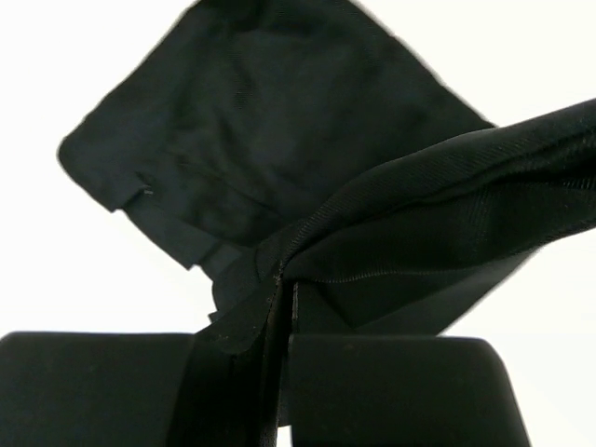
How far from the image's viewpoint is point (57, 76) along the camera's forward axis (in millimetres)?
240

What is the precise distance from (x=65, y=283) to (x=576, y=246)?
1.337 ft

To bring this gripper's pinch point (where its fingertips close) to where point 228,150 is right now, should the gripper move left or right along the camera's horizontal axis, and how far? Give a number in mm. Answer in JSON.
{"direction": "left", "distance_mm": 47}

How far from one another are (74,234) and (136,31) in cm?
15.8

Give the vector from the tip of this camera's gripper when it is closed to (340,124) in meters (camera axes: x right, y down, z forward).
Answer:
(0.028, -0.082, 0.091)

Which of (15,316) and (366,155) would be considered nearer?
(366,155)

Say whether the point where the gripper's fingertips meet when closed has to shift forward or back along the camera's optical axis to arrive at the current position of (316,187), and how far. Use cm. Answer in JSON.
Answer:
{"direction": "forward", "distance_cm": 10.2}

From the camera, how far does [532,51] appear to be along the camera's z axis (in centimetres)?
23.0

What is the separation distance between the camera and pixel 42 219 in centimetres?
27.7

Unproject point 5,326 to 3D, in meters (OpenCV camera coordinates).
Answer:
(-0.262, 0.092, 0.314)

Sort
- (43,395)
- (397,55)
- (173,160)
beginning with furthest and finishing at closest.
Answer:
(173,160) > (397,55) > (43,395)

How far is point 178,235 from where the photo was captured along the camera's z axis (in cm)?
26.9

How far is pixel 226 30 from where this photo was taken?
0.743 ft

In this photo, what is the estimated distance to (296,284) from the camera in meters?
0.113

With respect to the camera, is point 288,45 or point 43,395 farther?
point 288,45

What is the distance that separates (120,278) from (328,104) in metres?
0.213

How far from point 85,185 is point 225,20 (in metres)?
0.144

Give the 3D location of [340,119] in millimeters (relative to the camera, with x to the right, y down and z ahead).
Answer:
(22, -66, 239)

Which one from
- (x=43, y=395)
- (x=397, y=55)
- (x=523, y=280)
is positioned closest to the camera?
(x=43, y=395)

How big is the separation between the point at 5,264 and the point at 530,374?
0.456m

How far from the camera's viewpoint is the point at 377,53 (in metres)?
0.226

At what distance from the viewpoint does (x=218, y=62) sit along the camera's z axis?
0.768 feet

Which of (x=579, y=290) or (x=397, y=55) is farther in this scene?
(x=579, y=290)

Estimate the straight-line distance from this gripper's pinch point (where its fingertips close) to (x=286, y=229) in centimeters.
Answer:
10.8

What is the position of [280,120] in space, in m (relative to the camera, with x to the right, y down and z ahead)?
(-0.017, -0.066, 0.241)

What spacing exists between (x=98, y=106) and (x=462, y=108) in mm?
241

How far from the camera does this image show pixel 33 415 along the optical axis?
3.0cm
